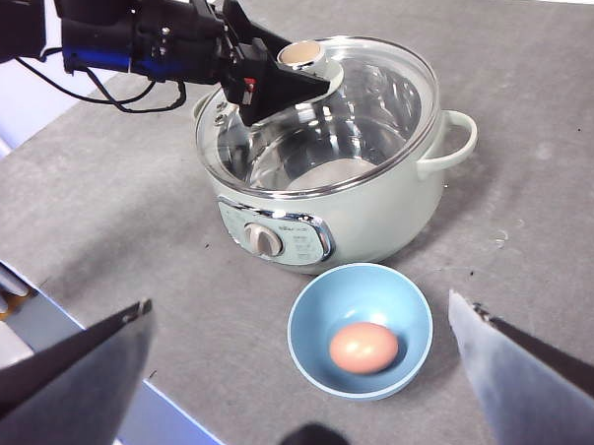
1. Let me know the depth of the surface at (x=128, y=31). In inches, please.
about 13.6 in
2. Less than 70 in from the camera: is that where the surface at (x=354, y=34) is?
yes
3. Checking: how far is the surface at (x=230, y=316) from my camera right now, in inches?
about 18.3 in
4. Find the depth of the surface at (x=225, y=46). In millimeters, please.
about 366 mm
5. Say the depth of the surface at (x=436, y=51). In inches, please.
about 26.8 in
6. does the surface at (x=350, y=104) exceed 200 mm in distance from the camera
yes
